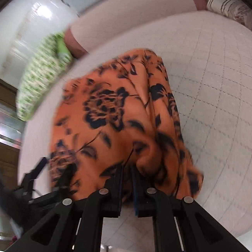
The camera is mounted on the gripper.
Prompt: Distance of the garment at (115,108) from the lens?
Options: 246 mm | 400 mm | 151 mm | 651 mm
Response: 151 mm

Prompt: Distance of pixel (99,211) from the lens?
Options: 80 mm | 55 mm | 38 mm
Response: 55 mm

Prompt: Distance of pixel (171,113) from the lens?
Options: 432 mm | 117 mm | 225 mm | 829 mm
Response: 117 mm

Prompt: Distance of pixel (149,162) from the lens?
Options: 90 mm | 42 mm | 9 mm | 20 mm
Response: 90 mm

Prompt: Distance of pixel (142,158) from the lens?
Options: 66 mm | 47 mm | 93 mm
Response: 93 mm

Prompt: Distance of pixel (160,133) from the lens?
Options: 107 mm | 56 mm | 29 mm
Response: 107 mm

